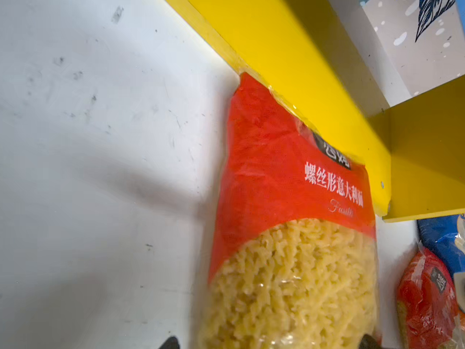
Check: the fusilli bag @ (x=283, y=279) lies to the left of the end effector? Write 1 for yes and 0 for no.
0

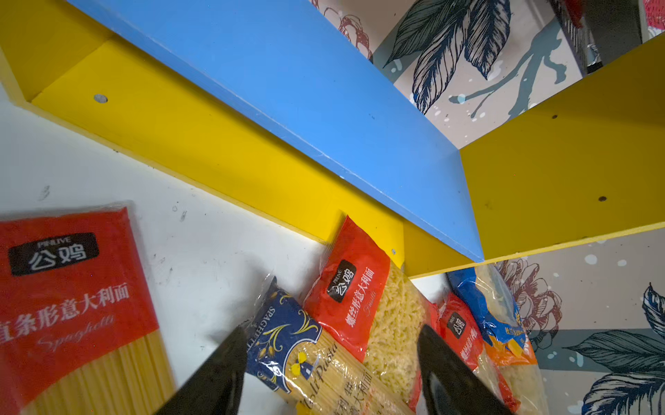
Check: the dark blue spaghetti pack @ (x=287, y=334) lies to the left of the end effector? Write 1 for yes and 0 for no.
1

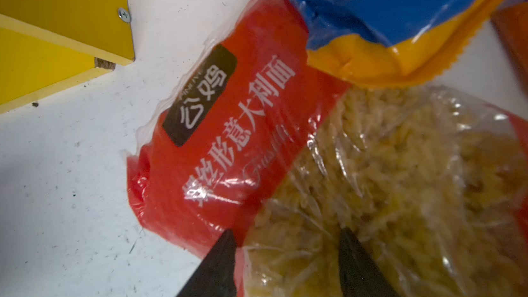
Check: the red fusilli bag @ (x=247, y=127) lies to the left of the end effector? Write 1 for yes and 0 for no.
1

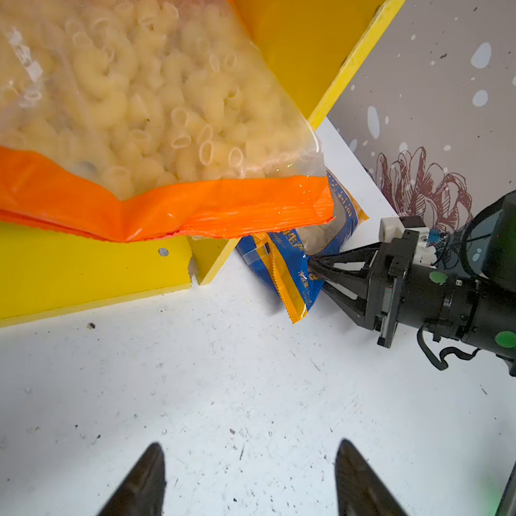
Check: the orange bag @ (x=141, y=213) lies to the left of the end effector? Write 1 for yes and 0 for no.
1

